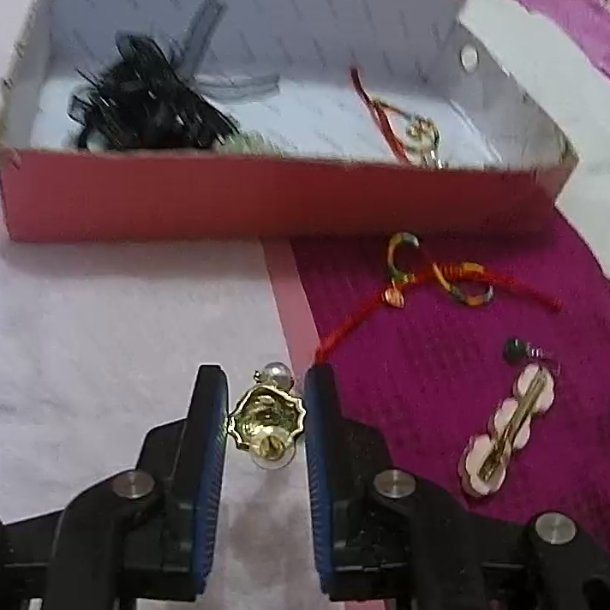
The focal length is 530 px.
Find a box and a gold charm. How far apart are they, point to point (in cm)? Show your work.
Box: at (310, 12), depth ≈ 30.7 cm
Gold charm: at (267, 418), depth ≈ 12.1 cm
Gap across the image ≈ 19.4 cm
Depth gap = 30.7 − 12.1 = 18.6 cm
Total distance = √(gap across the image² + depth gap²) = √(19.4² + 18.6²) = 26.9 cm
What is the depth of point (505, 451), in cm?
16.1
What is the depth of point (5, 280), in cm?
17.9
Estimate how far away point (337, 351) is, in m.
0.186
